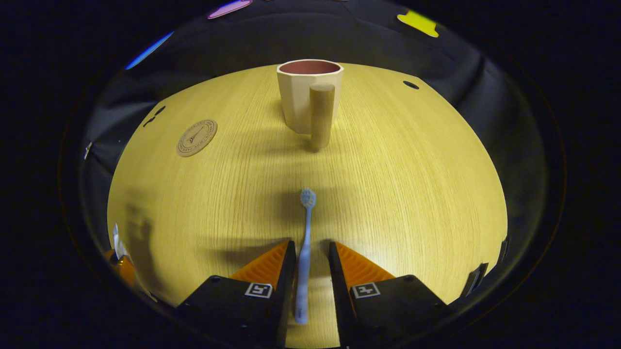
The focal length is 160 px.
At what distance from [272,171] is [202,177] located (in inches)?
3.87

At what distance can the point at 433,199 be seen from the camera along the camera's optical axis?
156mm

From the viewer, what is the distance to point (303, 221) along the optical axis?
0.147m

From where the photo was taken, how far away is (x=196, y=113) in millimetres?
235

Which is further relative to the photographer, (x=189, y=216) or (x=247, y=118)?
(x=247, y=118)

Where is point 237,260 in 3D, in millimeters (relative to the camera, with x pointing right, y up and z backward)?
(-74, -94, -126)

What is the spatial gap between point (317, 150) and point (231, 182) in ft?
0.364

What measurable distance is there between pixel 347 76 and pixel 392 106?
0.496 ft

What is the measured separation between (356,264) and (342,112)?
8.99 inches

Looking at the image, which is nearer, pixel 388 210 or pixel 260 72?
pixel 388 210

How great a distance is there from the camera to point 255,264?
0.093 m

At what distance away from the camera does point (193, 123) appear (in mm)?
218

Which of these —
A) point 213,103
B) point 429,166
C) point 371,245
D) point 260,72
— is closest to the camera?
point 371,245

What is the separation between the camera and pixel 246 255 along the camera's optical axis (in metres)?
0.129

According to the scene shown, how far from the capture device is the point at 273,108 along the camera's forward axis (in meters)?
0.225

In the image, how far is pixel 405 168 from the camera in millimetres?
176

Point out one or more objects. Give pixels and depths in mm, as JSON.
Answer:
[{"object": "table", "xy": [412, 193], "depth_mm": 160}, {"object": "coaster", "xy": [196, 137], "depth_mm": 196}, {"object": "cup", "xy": [304, 94], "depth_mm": 139}]

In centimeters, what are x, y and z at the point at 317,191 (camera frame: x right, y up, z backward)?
(0.7, -1.5, -16.1)
